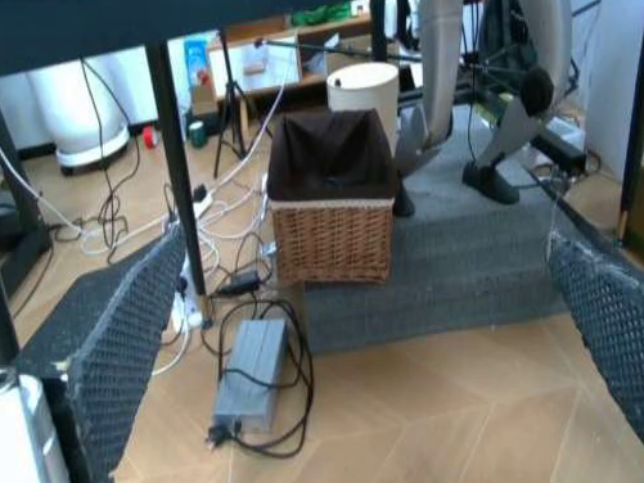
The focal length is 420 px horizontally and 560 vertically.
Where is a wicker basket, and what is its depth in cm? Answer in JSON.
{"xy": [330, 240], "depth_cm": 103.7}
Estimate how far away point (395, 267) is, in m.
1.120
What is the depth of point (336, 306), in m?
1.050
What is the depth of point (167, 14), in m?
0.223
